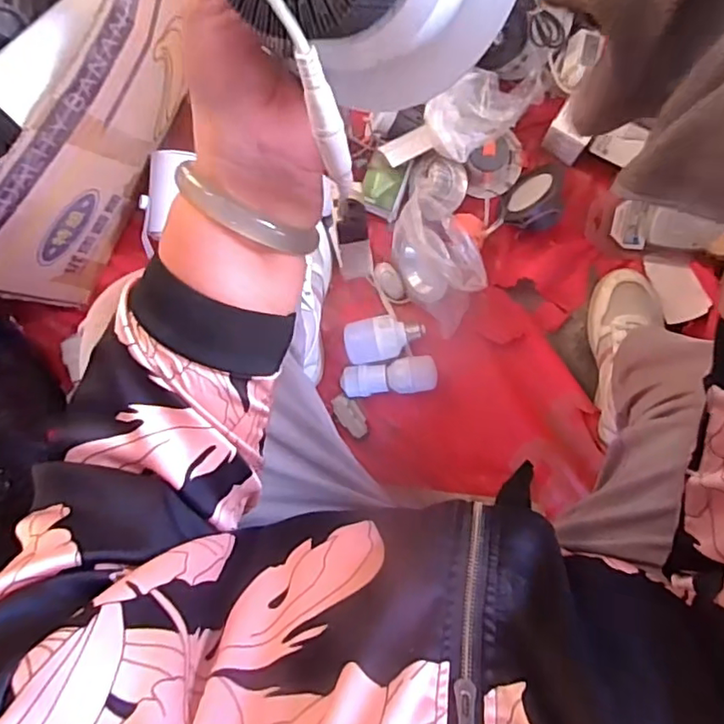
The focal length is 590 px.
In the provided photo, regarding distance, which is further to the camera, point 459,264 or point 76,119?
point 459,264

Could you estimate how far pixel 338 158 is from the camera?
0.25 m

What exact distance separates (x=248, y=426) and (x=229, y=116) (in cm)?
16.0

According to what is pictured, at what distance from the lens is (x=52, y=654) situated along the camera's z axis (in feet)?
0.67

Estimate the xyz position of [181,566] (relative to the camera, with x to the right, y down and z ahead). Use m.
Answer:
(-0.079, 0.091, 0.262)

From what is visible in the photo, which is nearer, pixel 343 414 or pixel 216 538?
pixel 216 538

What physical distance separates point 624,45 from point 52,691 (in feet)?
1.13

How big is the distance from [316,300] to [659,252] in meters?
0.46

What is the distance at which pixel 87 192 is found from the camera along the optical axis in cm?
71.8

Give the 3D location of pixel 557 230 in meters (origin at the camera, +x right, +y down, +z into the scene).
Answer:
(0.260, -0.175, 0.776)

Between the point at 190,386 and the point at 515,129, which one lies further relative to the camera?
the point at 515,129

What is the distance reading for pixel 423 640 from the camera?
0.24 meters

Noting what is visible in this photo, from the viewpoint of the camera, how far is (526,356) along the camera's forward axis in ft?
2.62

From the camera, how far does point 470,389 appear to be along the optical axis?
0.82 metres

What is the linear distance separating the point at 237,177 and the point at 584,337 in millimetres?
649

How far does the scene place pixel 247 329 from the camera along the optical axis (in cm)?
30.0

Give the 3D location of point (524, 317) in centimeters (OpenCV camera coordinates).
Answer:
(22.3, -6.1, 79.8)

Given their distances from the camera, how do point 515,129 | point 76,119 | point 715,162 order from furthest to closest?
point 515,129
point 76,119
point 715,162

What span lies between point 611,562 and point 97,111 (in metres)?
0.65

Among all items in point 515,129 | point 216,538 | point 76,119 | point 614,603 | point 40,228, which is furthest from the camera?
point 515,129

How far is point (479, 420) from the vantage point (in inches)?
32.53

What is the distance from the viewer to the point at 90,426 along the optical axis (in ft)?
1.02

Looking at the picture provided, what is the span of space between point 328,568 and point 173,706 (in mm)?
103
